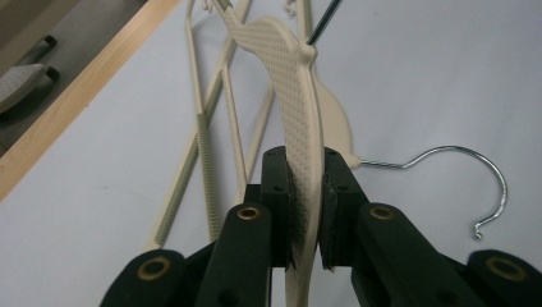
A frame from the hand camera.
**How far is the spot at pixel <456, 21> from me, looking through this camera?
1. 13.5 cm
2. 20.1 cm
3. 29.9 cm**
2.

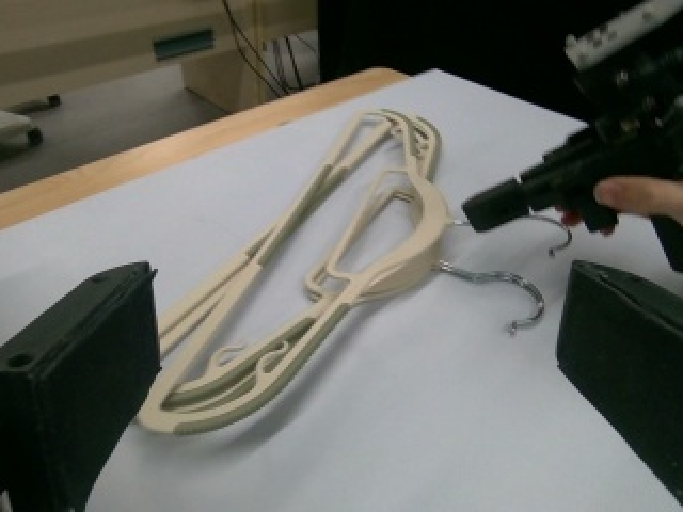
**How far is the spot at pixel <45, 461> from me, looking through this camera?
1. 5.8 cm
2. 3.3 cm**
1.

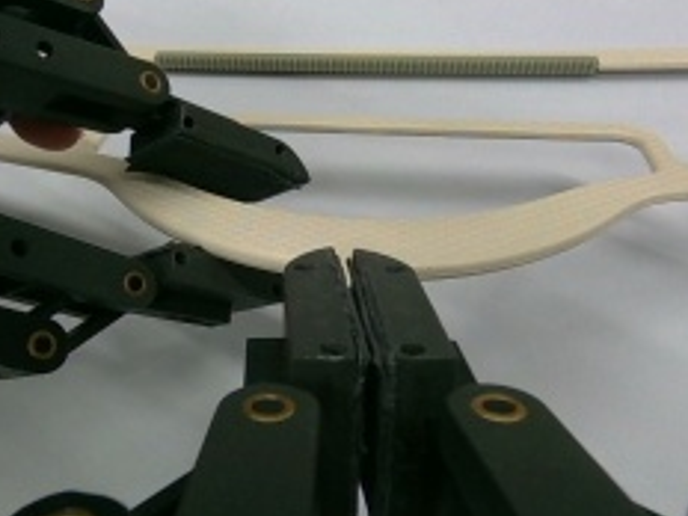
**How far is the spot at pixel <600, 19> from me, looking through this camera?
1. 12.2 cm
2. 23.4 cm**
2.

